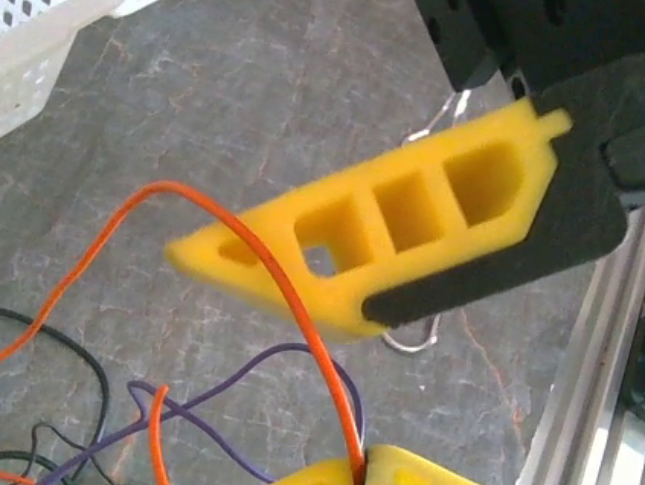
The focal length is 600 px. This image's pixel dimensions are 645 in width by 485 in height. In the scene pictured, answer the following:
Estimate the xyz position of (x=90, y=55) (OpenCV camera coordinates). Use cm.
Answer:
(-14.4, -11.6, 38.6)

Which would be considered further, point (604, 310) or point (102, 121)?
point (604, 310)

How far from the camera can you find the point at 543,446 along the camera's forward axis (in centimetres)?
34.8

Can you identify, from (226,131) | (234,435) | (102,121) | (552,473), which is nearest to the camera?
(234,435)

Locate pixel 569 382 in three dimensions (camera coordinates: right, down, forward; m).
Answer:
(0.161, 0.091, 0.378)

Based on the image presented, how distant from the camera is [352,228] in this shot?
0.301 feet

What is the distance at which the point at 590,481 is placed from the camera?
0.346 metres

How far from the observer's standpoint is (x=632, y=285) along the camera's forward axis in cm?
43.8

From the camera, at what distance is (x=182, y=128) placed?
381 mm

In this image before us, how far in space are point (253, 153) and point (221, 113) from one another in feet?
0.115

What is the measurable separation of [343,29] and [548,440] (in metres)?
0.339

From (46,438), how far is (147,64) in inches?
9.38

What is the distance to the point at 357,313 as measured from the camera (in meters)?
0.087

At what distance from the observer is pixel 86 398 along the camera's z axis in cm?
28.4

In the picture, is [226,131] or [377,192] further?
[226,131]

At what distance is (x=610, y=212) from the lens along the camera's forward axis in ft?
0.262

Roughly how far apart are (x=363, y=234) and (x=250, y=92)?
1.135 ft

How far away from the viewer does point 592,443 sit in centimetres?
35.9

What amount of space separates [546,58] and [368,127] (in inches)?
12.82

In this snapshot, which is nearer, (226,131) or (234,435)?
(234,435)

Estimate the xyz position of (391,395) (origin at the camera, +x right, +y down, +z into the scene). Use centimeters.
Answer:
(3.9, 8.6, 33.4)

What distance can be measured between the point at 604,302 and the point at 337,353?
21.8cm

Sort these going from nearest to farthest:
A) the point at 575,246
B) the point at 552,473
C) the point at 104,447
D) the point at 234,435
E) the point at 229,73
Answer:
the point at 575,246
the point at 104,447
the point at 234,435
the point at 552,473
the point at 229,73
